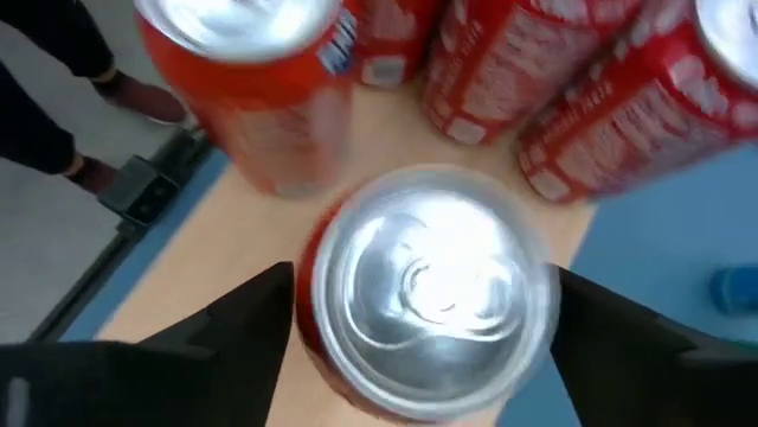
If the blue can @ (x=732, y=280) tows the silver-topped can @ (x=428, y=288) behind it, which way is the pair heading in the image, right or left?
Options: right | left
right
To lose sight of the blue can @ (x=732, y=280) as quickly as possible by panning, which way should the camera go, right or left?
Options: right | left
left
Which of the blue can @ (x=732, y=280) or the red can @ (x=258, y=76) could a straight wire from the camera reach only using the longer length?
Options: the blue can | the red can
the blue can
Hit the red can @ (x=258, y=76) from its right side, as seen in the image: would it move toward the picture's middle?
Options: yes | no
no
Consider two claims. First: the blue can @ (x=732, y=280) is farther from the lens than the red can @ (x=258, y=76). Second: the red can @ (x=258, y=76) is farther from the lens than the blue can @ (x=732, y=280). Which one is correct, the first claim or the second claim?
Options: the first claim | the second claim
the first claim
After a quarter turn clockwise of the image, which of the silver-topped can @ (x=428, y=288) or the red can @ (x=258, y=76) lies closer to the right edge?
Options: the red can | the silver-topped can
the red can
